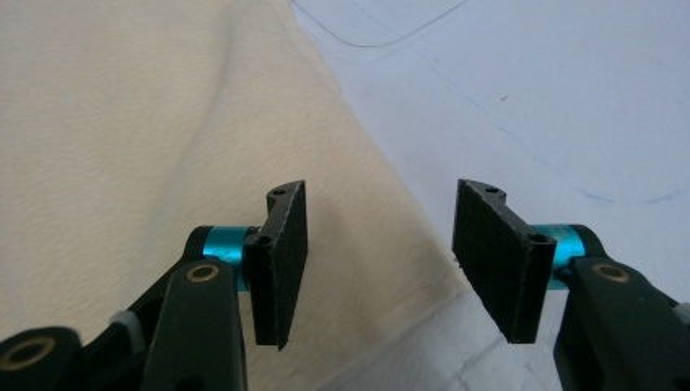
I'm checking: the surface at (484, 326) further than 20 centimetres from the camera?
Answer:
no
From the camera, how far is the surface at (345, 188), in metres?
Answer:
0.151
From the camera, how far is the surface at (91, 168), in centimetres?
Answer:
16.6
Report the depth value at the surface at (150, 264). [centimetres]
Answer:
14.2
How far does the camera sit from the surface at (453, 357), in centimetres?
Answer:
12.1
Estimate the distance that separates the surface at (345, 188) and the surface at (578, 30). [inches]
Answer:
5.7
